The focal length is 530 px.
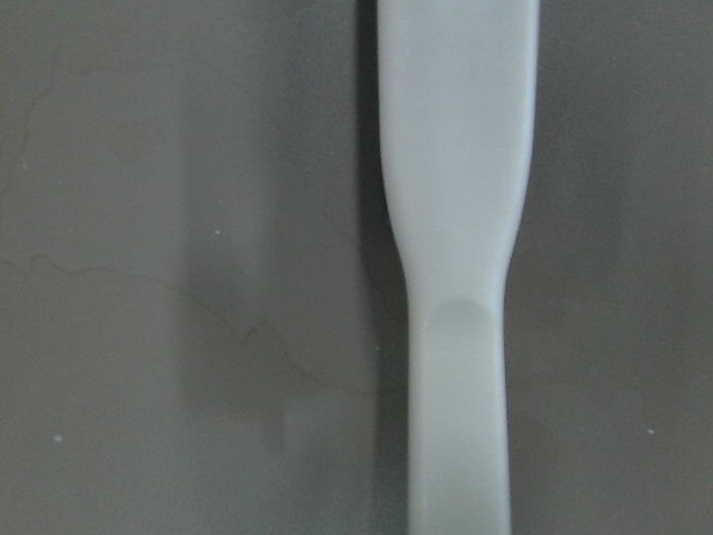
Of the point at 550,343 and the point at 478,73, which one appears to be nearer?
the point at 478,73

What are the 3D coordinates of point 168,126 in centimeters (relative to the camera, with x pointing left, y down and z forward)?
(6.5, -4.9, 18.2)

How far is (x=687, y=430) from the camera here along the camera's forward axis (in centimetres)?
19.3

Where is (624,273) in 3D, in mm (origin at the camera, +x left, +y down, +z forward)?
(-95, 2, 186)

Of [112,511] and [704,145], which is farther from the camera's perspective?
[112,511]

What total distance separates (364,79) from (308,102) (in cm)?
2.1

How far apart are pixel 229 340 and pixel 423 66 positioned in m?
0.11

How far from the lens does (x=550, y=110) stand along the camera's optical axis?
0.18 m

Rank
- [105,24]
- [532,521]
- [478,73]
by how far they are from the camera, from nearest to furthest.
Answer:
[478,73] → [105,24] → [532,521]

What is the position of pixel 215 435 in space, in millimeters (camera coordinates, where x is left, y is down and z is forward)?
(53, 62, 197)

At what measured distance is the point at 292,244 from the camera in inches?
7.36

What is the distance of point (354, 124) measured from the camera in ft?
0.59

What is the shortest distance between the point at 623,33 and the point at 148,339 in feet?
0.64

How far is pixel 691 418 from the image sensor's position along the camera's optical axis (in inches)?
7.57

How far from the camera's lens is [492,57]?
0.518 feet

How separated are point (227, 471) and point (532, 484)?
0.375 feet

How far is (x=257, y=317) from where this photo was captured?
0.19 meters

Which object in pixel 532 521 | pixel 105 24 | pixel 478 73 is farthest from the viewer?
pixel 532 521

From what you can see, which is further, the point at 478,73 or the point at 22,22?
the point at 22,22

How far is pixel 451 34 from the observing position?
0.16 m

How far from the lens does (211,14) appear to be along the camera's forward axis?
0.582 feet

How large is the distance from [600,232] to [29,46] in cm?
20.7

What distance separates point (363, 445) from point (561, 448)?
0.241 feet
